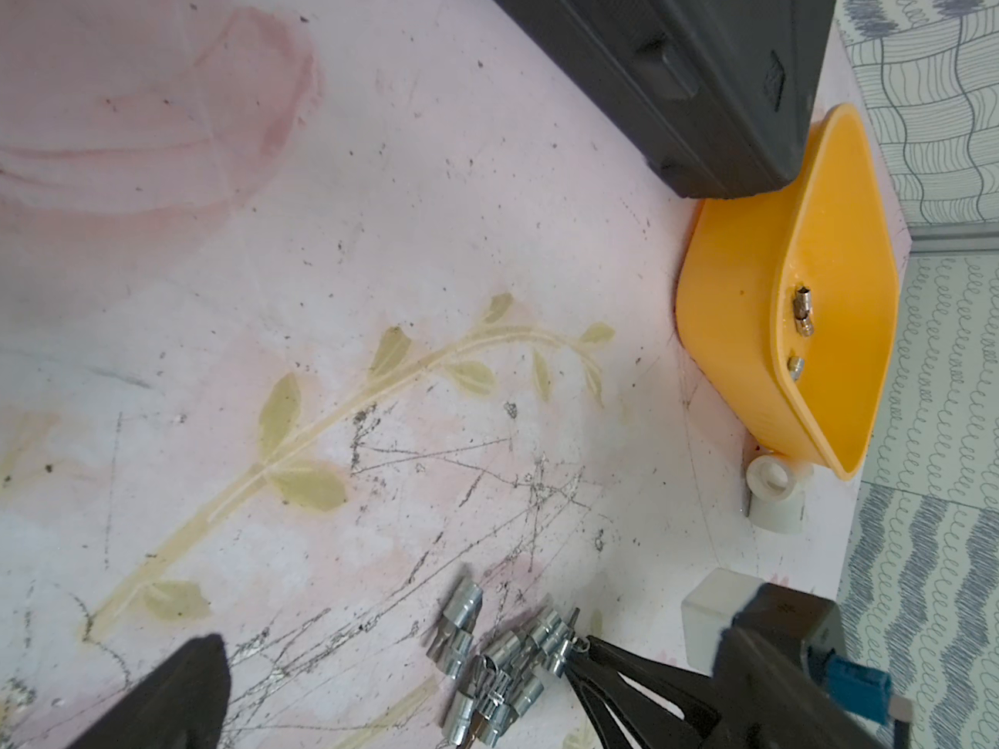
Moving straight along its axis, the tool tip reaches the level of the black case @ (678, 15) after 15.5 cm.
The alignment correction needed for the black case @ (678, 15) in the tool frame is 7.4 cm to the right and 11.1 cm up.
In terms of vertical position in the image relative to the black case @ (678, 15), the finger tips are further down.
